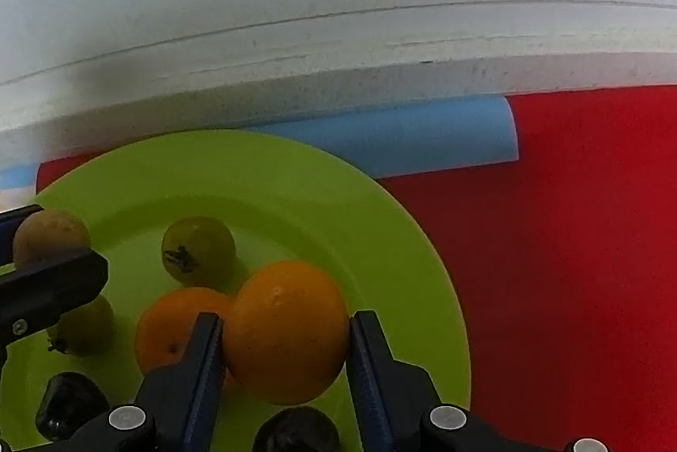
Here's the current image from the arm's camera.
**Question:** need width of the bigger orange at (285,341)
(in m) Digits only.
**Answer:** 0.029

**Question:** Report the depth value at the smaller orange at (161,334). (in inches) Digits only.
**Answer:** 5.9

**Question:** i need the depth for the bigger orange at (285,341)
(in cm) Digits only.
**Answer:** 10.6

